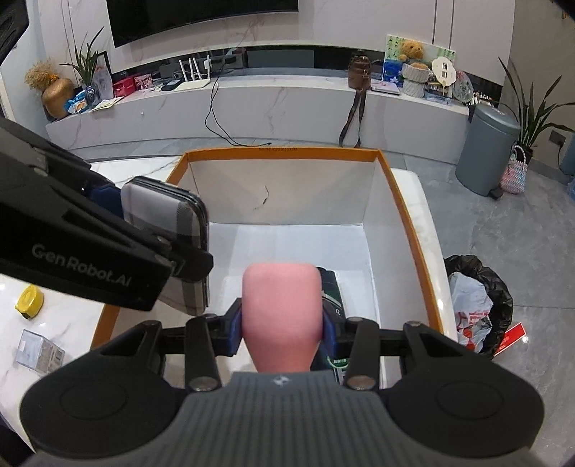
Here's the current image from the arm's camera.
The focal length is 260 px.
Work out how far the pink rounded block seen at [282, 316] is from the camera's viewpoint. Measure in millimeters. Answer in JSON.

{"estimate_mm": 113}

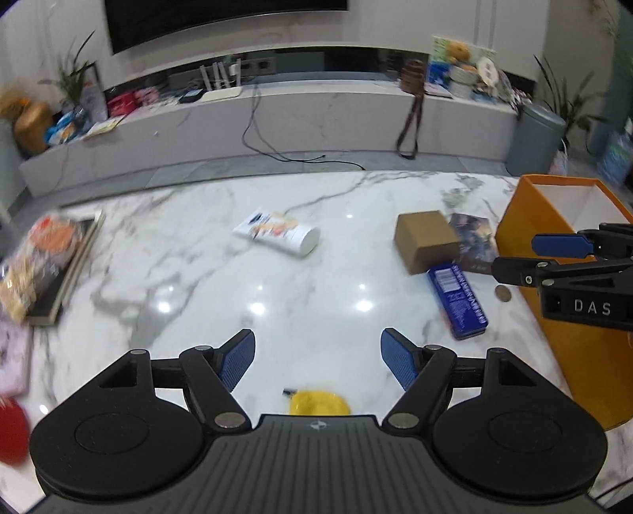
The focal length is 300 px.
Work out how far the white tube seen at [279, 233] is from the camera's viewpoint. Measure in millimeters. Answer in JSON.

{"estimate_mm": 346}

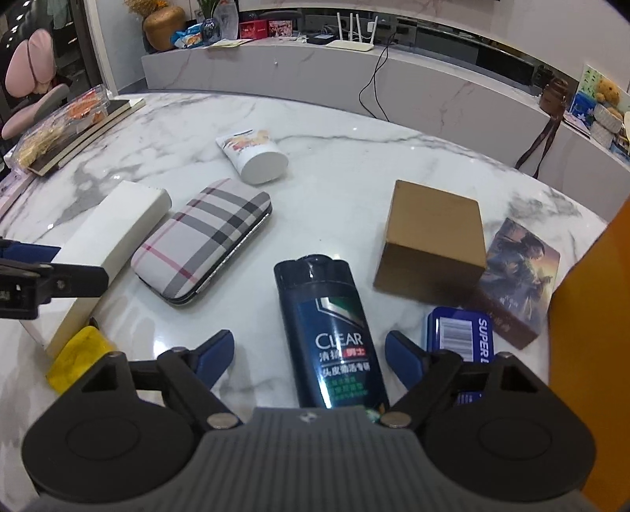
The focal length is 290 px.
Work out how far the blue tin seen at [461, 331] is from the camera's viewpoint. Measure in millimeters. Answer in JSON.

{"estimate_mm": 143}

